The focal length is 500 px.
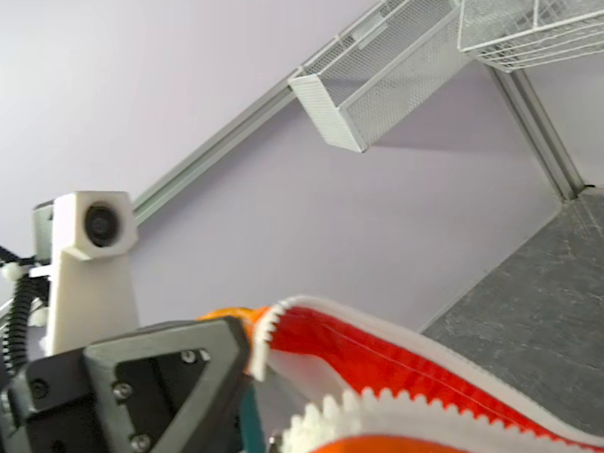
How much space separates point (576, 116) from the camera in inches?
28.36

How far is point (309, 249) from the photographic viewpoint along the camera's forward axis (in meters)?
0.75

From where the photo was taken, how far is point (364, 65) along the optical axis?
0.70m

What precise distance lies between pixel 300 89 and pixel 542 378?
0.42 metres

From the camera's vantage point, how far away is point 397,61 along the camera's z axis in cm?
56.3

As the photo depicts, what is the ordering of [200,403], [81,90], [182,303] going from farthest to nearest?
[182,303]
[81,90]
[200,403]

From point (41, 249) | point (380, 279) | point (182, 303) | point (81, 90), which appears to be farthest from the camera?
point (380, 279)

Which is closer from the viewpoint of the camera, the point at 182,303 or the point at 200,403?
the point at 200,403

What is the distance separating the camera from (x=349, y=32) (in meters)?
0.68

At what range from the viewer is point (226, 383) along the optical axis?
0.610 feet

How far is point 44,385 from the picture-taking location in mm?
201

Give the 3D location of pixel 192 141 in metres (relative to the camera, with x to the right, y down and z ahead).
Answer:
(-0.151, -0.111, 0.679)

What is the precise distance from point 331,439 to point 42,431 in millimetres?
162

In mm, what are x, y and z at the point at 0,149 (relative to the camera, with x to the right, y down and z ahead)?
(-389, -94, 628)

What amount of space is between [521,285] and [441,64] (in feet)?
0.99

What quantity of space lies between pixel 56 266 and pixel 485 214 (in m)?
0.70

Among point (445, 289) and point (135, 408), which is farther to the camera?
point (445, 289)

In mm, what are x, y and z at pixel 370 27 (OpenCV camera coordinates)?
(95, -262, 694)

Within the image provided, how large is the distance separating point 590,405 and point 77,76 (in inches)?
26.73

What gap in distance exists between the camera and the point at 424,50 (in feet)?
1.87

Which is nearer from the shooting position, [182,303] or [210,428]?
[210,428]

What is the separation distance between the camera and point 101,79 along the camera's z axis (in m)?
0.64

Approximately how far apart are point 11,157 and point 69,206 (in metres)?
0.48
